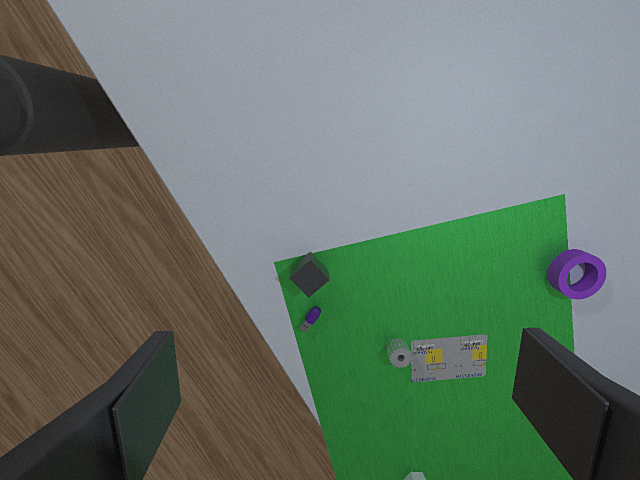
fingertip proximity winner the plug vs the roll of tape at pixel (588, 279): The plug
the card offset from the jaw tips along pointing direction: 277 millimetres
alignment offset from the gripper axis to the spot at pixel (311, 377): Left 13 millimetres and down 202 millimetres
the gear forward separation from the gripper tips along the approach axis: 256 millimetres
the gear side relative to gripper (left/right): Right
